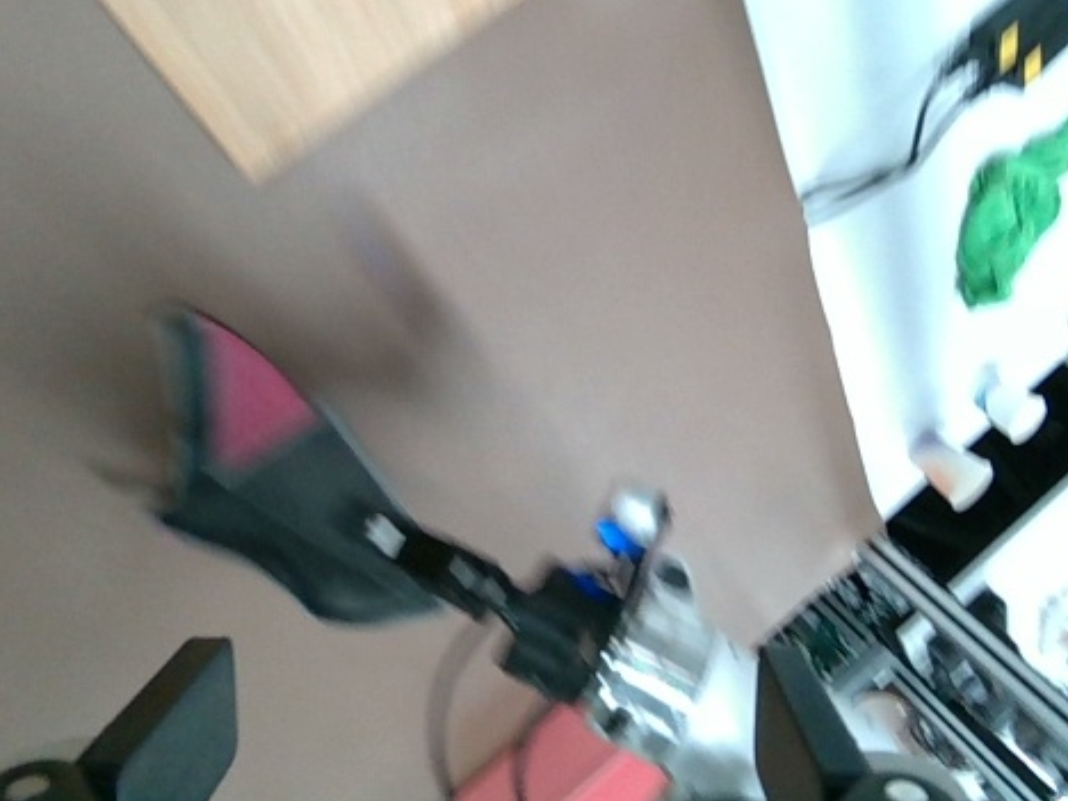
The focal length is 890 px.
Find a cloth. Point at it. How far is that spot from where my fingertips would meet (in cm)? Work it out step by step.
Where the fingertips would meet: at (497, 693), depth ≈ 16.4 cm
Cloth: at (1014, 201), depth ≈ 99.6 cm
Forward = object depth − fingertip depth = 99.6 − 16.4 = 83.2 cm
Right of the fingertips ≈ 53.3 cm
Down from the fingertips ≈ -24.0 cm
Straight-line distance = √(forward² + right² + down²) = √(83.2² + 53.3² + (-24.0)²) = 101.7 cm
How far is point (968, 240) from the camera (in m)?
1.010
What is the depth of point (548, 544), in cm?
89.2
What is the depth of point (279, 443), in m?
0.507
